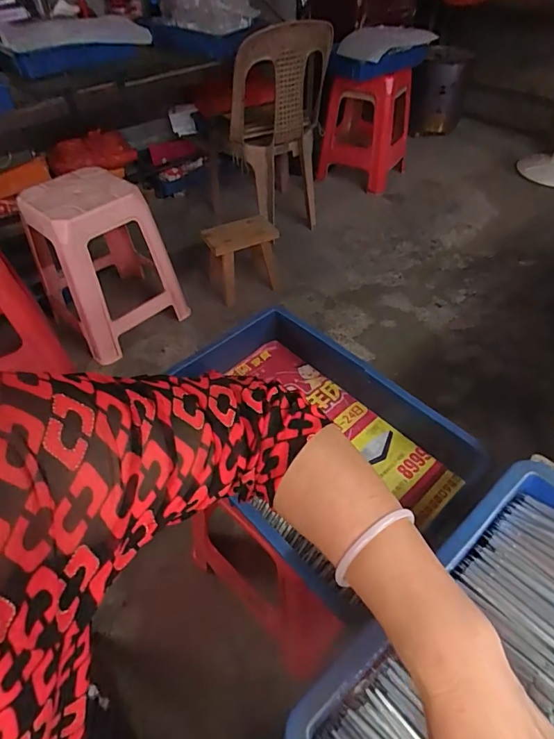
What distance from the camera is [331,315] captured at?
4.895 ft

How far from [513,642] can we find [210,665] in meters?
0.742

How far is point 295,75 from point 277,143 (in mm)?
218

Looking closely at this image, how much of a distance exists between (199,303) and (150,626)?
107.4 centimetres

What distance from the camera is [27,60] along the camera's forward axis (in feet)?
3.931

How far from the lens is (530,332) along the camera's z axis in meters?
1.465

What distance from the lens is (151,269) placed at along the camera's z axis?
155.1 cm

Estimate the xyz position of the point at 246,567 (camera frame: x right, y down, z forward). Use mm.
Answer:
(-73, 466, 1053)

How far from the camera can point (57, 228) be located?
1108 mm

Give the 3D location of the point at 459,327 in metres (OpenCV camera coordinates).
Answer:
(0.605, -0.139, 1.476)

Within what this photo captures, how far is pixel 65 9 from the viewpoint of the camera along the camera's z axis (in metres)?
1.262

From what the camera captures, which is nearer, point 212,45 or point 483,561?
point 483,561

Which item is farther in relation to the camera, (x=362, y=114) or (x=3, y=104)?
(x=362, y=114)

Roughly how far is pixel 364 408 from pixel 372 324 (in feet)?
2.704

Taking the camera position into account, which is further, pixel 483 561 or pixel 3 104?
pixel 3 104

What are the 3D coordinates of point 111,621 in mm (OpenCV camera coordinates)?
(-345, 524, 929)

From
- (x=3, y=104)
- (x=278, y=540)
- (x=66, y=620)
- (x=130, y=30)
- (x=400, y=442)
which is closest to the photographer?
(x=66, y=620)

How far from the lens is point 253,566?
41.37 inches

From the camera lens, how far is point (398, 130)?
2.038m

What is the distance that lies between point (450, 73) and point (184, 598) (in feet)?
7.928

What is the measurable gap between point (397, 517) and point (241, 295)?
55.25 inches

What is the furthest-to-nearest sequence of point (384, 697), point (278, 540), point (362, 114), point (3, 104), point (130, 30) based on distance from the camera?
point (362, 114), point (130, 30), point (3, 104), point (278, 540), point (384, 697)

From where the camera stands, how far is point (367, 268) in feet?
5.430
